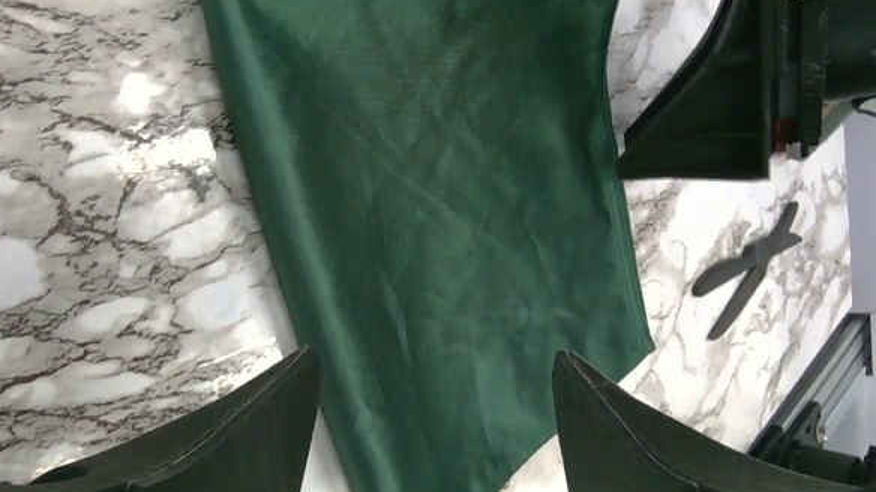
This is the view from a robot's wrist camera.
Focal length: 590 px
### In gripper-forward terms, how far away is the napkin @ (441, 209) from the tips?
4.9 in

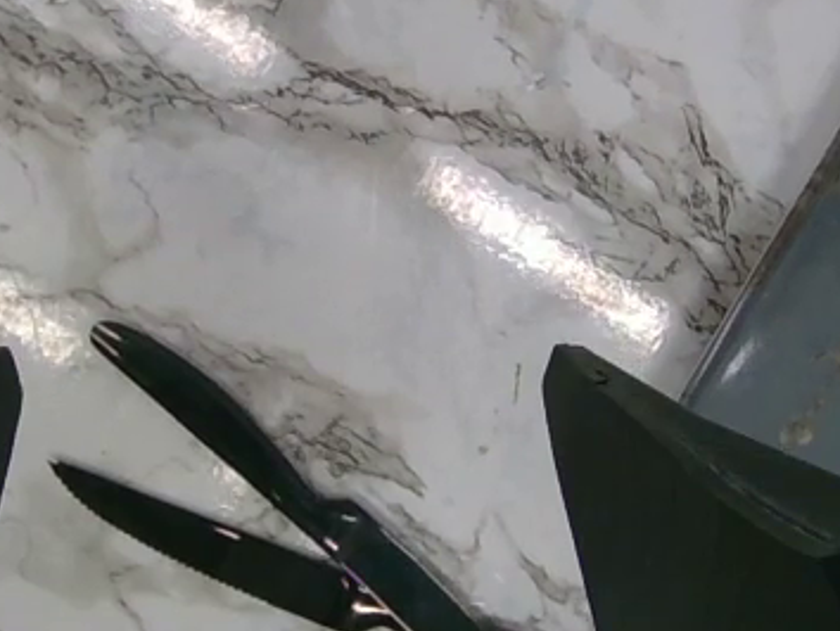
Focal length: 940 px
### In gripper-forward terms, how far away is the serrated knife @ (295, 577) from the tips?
1.4 in

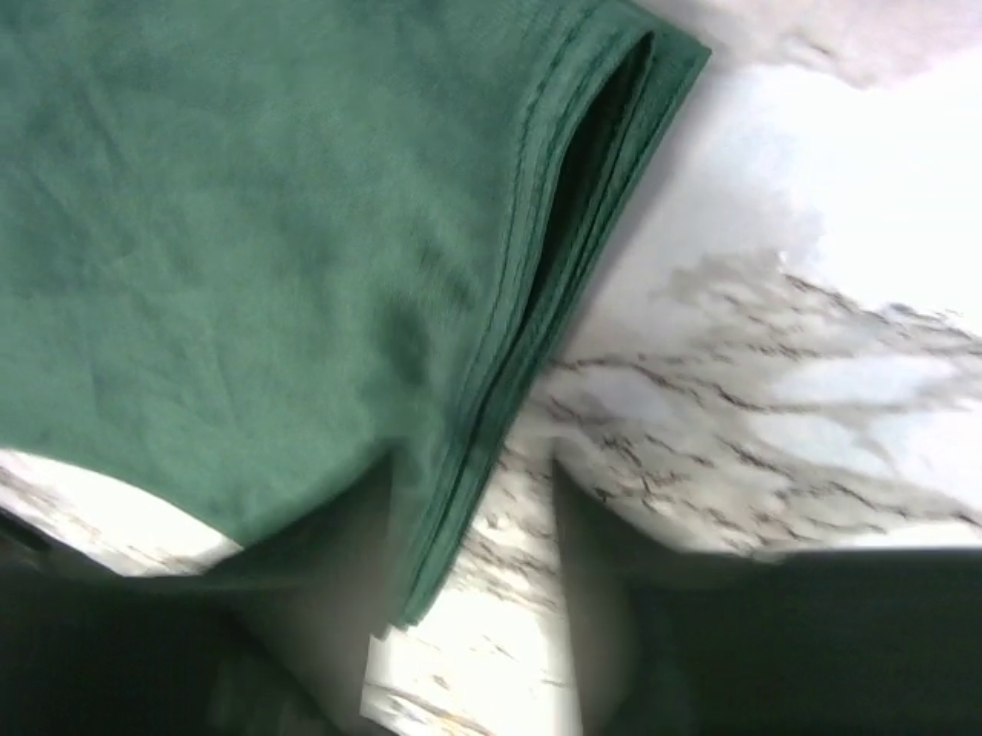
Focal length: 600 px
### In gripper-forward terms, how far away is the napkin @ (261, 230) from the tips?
1.4 in

